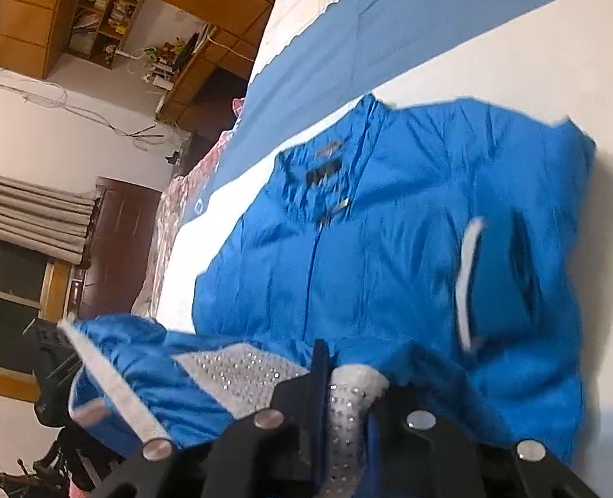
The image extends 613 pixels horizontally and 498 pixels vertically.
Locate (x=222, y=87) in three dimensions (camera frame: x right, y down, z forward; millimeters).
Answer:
(-648, -1208, 2448)

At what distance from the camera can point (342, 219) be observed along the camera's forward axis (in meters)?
0.322

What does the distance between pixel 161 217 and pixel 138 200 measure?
377 mm

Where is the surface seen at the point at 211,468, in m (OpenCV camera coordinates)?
(-0.020, 0.043, 0.060)

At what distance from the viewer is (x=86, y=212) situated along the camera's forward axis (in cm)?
232.1

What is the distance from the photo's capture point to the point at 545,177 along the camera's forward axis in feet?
0.555

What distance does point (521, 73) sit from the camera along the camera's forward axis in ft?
0.731

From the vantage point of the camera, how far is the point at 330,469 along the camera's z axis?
78 mm

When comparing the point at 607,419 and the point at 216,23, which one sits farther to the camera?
the point at 216,23

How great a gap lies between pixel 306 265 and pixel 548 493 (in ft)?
0.974

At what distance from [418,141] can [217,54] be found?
2277 millimetres

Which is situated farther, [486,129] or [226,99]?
[226,99]

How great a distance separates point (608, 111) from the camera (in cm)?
16.2

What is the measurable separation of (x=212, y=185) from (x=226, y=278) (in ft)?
0.984

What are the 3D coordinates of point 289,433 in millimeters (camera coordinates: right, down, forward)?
(-5, 41, 74)

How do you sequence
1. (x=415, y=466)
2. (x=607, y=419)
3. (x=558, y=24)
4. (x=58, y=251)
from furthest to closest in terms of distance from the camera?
(x=58, y=251) → (x=558, y=24) → (x=607, y=419) → (x=415, y=466)

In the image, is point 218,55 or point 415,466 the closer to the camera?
point 415,466

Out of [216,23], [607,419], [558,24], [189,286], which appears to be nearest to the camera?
[607,419]

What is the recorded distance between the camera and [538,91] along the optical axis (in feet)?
0.686

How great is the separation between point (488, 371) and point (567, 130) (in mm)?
155

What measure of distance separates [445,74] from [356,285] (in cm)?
21.1

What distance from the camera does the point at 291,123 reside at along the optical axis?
493 mm

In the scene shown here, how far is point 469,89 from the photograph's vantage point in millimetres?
262
